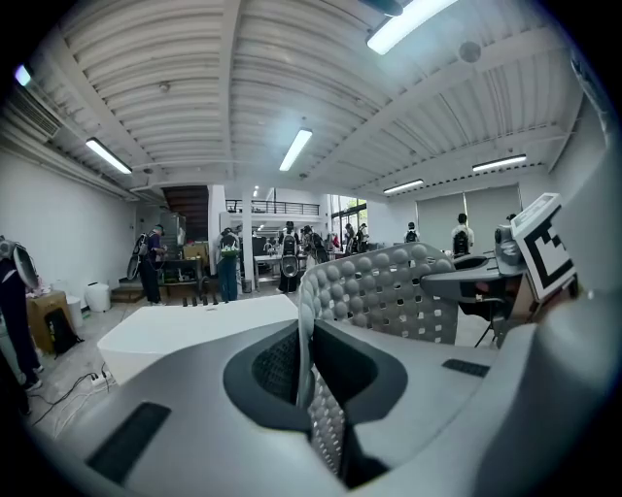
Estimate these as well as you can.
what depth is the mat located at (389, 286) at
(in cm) That's 18.3 centimetres.
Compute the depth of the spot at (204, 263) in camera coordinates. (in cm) About 296.2 centimetres.
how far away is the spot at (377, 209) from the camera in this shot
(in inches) I'd say 192.4 inches.
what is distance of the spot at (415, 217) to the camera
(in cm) Somewhere near 404.9 centimetres.
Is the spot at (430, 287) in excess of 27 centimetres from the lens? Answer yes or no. no
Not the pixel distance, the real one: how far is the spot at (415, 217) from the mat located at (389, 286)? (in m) roughly 5.162 metres
